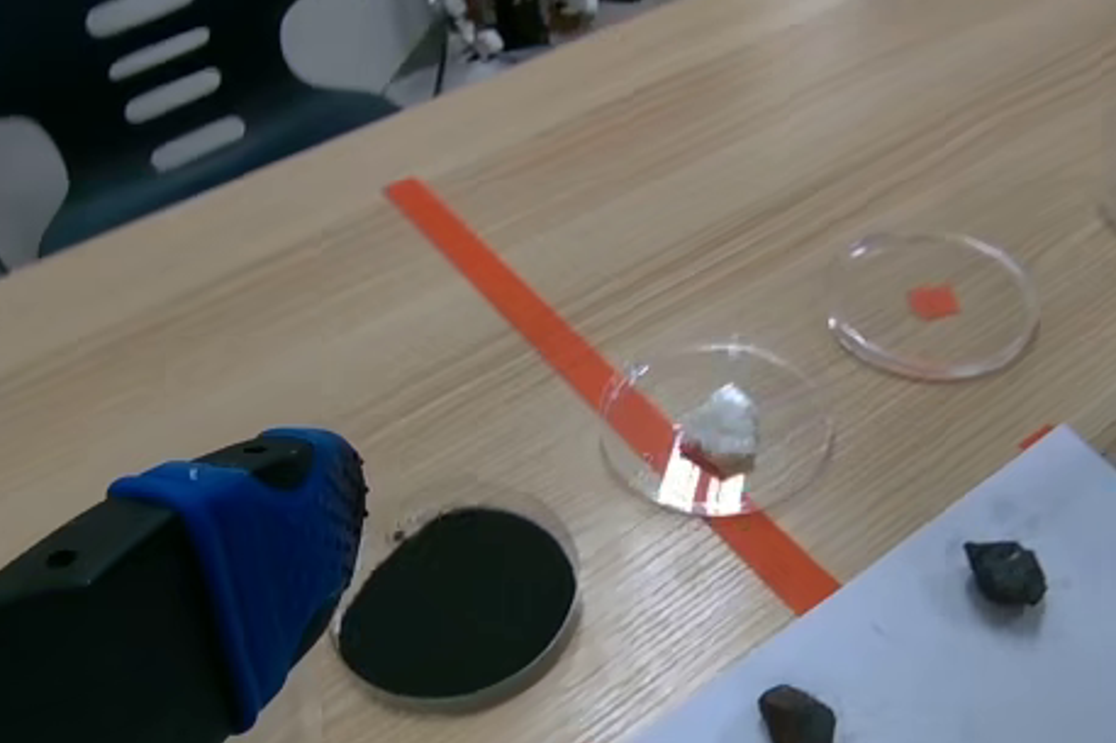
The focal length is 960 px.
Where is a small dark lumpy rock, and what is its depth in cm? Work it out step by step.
Pixel: (798, 722)
Edge pixels: (771, 739), (834, 714)
Size in the image = √((834 - 771)² + (739 - 714)²) = 68 px
True size ≈ 2.0 cm
Distance from the camera = focal length · true size / size in the image = 960 · 2.0 / 68 = 28.2 cm
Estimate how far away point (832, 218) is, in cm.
46.3
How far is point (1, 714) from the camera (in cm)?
6.5
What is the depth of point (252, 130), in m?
1.090
